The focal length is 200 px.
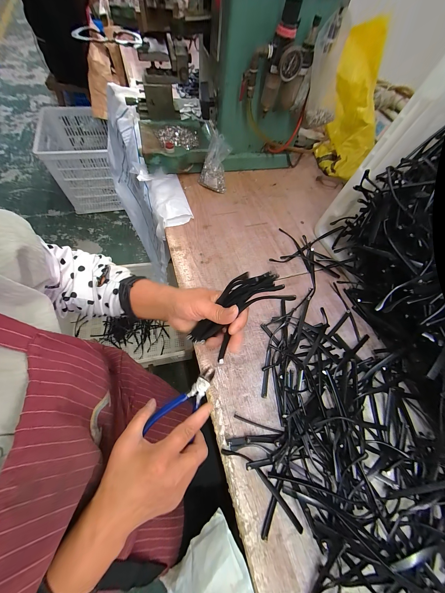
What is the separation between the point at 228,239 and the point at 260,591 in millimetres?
547

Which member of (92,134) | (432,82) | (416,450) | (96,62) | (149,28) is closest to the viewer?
(432,82)

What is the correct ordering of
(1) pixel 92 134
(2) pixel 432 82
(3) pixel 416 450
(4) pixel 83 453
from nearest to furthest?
(4) pixel 83 453 → (2) pixel 432 82 → (3) pixel 416 450 → (1) pixel 92 134

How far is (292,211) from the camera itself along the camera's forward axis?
537 millimetres

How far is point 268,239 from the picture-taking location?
1.601ft

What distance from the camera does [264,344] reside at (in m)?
0.373

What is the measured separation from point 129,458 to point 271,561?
0.239m

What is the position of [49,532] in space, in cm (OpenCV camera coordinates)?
(-13.6, 18.5, 15.7)

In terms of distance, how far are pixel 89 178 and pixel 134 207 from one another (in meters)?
0.608

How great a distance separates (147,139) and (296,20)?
370mm

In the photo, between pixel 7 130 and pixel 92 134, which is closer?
pixel 92 134

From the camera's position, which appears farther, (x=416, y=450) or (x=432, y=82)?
(x=416, y=450)

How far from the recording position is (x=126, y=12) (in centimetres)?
92.0

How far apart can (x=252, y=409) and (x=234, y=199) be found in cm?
49.4

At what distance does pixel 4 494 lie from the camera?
138 mm

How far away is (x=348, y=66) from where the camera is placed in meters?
0.544

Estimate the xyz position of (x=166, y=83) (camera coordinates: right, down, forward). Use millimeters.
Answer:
(-147, -554, 520)

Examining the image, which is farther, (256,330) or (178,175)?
(178,175)

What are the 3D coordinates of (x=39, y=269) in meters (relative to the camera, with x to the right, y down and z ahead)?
(-0.201, -0.030, 0.220)

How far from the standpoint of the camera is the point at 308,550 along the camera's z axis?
261 millimetres

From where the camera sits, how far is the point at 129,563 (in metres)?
0.306

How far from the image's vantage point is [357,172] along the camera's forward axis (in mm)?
374

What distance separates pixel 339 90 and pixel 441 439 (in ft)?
2.769
